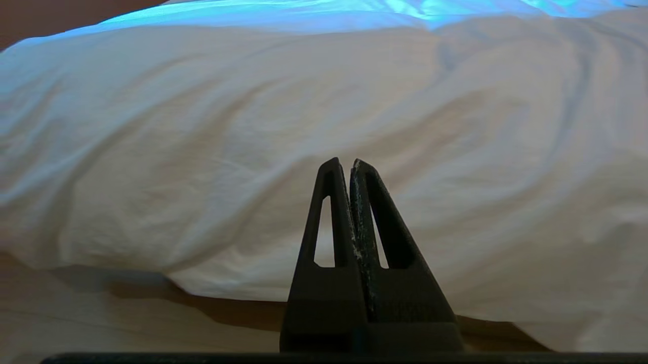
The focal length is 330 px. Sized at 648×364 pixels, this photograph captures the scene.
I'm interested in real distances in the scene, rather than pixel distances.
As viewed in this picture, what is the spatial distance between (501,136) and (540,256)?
0.147 m

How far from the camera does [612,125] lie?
37.4 centimetres

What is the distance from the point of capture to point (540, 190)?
0.362 m

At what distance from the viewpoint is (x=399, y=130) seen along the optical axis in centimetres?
41.5

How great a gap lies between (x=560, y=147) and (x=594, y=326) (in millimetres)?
252

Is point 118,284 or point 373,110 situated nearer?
point 373,110

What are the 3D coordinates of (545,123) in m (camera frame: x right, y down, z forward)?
(0.260, -0.069, 0.388)

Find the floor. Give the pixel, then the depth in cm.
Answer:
(76, 323), 80.4 cm

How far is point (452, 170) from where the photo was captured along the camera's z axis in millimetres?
397

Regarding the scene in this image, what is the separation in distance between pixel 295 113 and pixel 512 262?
1.081 feet

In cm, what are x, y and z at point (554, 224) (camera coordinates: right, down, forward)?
(25.4, 4.9, 36.4)

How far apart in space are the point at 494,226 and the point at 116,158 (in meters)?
0.516

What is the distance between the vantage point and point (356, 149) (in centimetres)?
41.4

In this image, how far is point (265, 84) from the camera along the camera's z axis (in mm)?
467

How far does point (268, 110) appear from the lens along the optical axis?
45.5 centimetres

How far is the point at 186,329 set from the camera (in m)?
0.781

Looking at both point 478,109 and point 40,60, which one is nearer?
point 478,109

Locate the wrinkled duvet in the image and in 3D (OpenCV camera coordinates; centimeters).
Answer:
(212, 141), at (-16.3, -5.5, 46.3)
